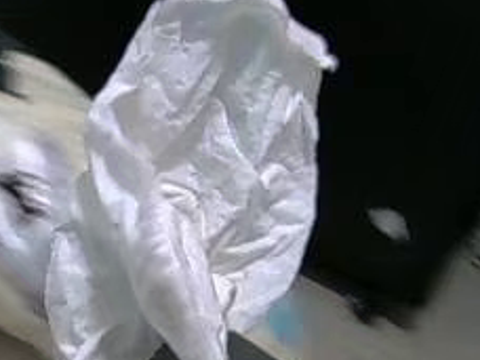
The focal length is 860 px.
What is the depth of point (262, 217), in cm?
12.1
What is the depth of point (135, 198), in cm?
10.4
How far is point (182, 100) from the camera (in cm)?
11.7
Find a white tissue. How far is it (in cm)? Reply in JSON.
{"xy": [156, 245], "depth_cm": 9.5}
